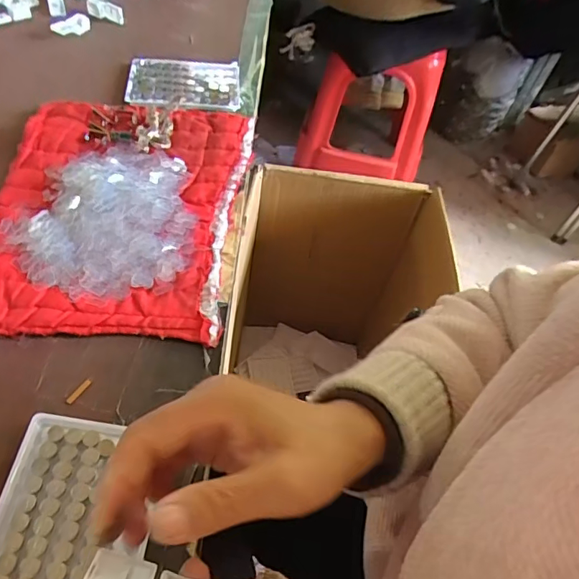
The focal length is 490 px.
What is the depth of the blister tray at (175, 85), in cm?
57.8
